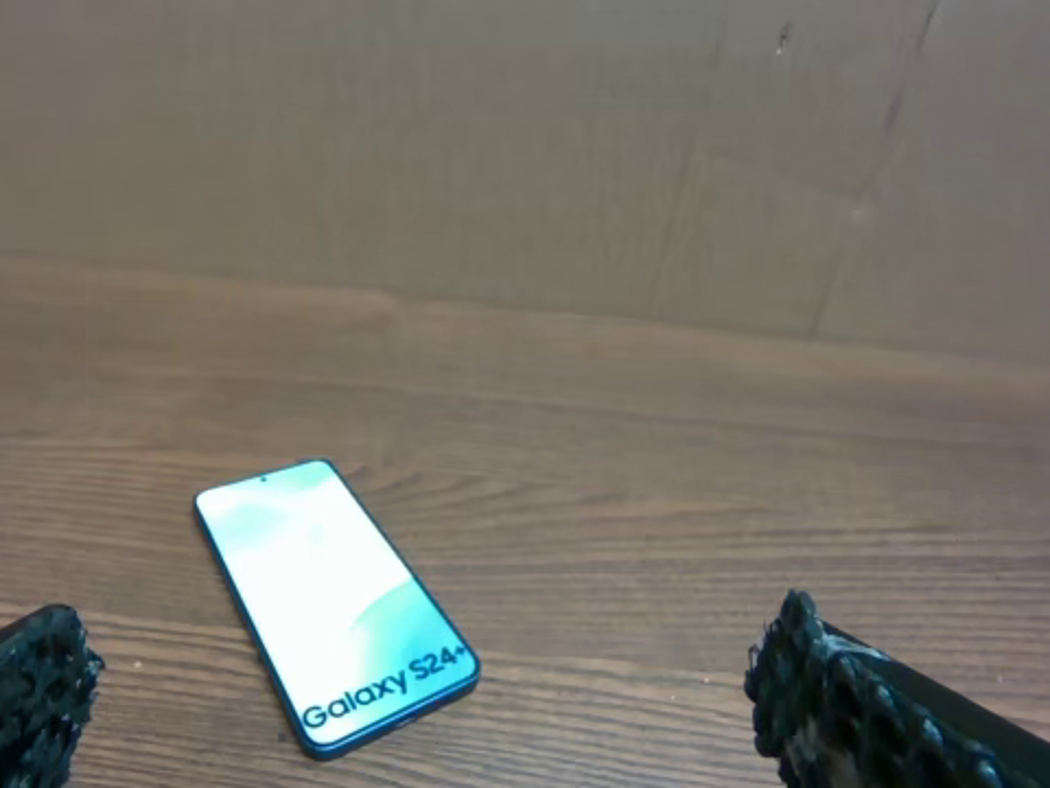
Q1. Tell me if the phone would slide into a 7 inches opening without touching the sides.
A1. Yes

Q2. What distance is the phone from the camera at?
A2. I'd say 11.2 inches.

